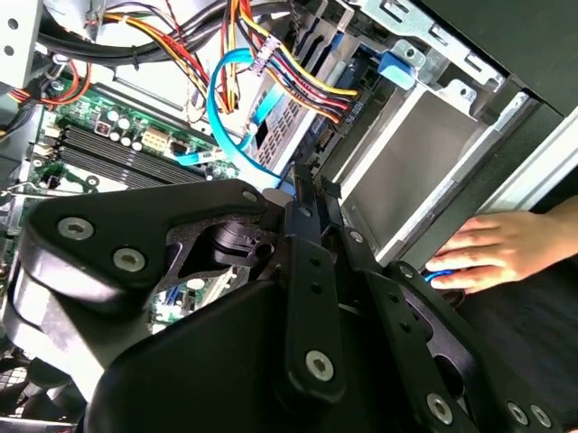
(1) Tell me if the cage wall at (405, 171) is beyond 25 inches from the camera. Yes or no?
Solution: no
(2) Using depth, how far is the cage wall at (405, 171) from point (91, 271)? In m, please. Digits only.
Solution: 0.230
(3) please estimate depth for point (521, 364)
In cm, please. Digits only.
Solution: 52.0
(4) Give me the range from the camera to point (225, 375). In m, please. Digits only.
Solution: 0.062
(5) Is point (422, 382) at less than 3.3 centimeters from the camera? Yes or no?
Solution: no
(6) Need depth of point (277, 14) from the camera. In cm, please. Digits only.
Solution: 22.4
